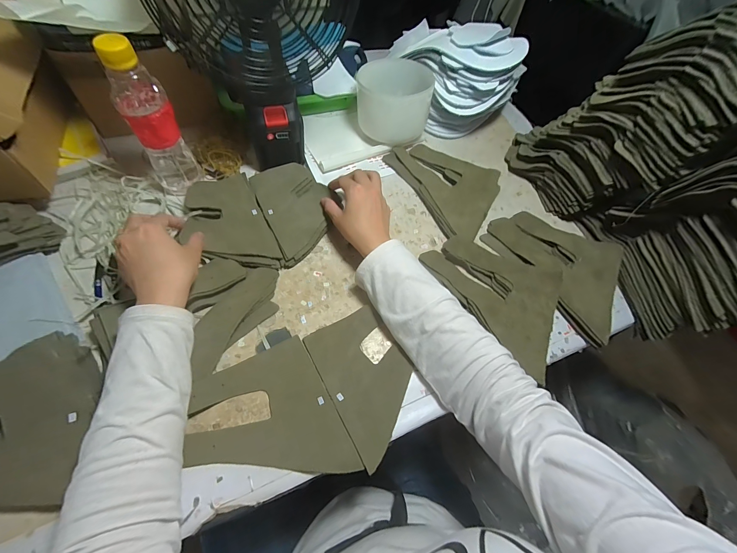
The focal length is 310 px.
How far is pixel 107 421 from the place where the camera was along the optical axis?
0.255 meters

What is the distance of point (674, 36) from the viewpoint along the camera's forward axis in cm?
32.8

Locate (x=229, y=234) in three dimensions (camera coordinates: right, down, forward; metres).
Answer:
(-0.183, -0.056, 0.411)

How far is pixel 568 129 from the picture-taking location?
463mm

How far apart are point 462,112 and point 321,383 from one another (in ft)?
1.585

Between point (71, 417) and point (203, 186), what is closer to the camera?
point (71, 417)

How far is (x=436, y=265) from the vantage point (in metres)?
0.441

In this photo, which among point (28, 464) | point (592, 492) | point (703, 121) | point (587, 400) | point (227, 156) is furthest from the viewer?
point (587, 400)

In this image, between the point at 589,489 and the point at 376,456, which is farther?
the point at 376,456

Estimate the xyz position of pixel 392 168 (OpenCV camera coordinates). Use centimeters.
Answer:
(4.2, -18.5, 53.4)

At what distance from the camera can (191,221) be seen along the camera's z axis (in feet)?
1.339

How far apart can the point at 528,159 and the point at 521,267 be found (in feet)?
0.703

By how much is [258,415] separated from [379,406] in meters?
0.131

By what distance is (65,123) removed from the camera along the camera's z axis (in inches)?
18.12

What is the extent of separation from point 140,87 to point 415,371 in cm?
44.5

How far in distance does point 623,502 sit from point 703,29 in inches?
16.98

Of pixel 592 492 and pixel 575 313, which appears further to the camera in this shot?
pixel 575 313

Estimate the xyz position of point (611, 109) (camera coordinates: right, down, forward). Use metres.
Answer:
(0.312, -0.215, 0.401)

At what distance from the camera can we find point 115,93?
1.118 ft

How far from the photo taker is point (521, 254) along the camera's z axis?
0.461m

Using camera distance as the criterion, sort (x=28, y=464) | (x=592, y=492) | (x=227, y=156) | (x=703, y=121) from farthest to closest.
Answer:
(x=227, y=156) > (x=703, y=121) > (x=28, y=464) > (x=592, y=492)

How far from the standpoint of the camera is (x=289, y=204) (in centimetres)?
45.2

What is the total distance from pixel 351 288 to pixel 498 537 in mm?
284
